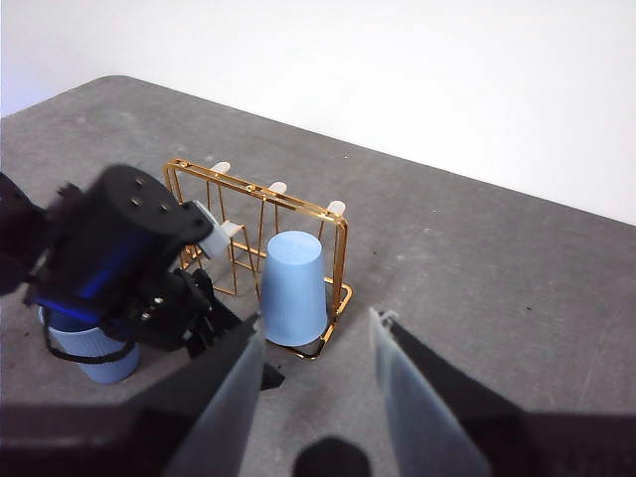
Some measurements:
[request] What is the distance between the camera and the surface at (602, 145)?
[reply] 712 millimeters.
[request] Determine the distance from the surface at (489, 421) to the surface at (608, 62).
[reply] 741 millimeters.
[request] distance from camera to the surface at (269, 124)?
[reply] 930 millimeters.
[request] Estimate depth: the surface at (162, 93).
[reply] 994 millimeters.
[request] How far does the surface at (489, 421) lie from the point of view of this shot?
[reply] 67 millimeters.
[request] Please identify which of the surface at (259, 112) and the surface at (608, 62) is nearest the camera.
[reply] The surface at (608, 62).
